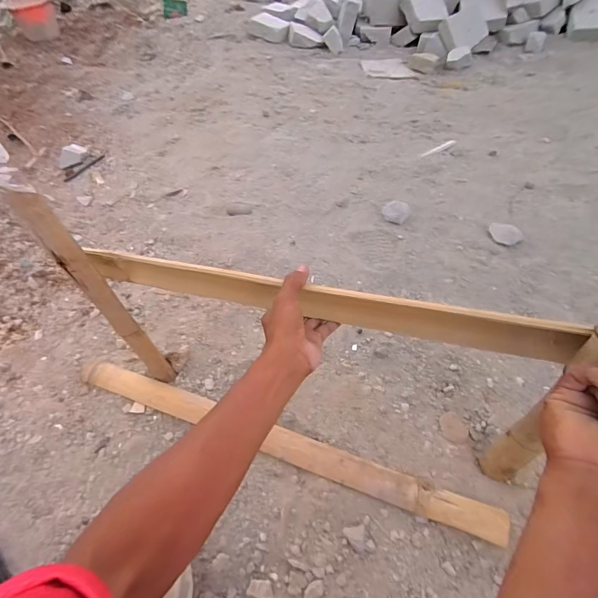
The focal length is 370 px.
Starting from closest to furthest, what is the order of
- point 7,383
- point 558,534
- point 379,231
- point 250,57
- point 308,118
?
point 558,534 < point 7,383 < point 379,231 < point 308,118 < point 250,57

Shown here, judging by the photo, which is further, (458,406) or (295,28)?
(295,28)

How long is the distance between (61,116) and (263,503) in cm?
194.3

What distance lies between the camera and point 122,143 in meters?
1.484

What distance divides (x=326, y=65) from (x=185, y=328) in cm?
185.2

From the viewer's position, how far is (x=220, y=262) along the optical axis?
0.926 metres

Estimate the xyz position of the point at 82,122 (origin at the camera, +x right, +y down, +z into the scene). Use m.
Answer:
(-0.979, -0.795, 1.666)

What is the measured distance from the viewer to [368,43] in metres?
2.188

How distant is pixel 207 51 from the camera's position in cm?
219.7

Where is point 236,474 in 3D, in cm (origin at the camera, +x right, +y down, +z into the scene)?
(-5.6, 15.7, 33.1)

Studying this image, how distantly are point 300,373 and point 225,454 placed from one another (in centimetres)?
11.2

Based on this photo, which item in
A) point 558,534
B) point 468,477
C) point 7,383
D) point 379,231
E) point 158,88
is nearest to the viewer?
point 558,534

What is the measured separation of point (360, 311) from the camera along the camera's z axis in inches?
19.27

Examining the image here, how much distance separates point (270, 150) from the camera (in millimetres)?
1265

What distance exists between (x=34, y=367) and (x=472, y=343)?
0.875 meters

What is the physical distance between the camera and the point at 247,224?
3.286ft

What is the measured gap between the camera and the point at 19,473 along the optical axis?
2.173ft

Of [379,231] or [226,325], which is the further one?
[379,231]

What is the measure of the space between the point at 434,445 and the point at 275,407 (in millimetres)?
393

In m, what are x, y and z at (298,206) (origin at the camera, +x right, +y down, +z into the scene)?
(-0.001, -0.267, 1.060)

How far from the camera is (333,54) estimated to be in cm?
212.3

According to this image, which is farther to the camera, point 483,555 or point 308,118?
point 308,118

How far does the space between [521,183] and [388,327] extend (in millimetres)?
959
